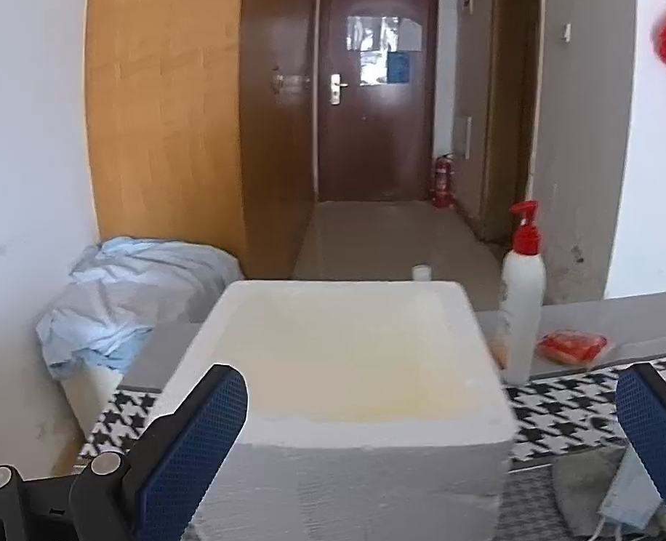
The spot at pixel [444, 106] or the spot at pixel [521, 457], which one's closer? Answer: the spot at pixel [521, 457]
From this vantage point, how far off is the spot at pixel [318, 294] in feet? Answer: 1.1 feet
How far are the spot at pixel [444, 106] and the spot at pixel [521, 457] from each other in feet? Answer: 12.1 feet
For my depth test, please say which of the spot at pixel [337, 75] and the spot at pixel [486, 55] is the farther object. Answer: the spot at pixel [337, 75]
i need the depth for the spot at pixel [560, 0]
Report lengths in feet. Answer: 4.9 feet
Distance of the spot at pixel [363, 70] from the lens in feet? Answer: 11.5 feet
